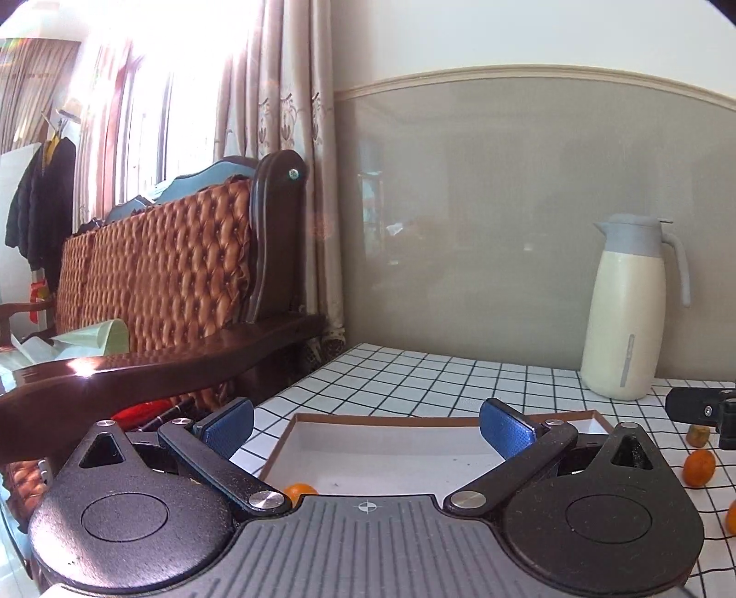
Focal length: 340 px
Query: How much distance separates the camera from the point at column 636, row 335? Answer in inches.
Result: 14.8 inches
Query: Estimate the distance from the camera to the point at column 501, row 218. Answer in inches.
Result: 22.5 inches
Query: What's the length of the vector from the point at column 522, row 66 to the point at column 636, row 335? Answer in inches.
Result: 20.4 inches
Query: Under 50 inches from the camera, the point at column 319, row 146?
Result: yep
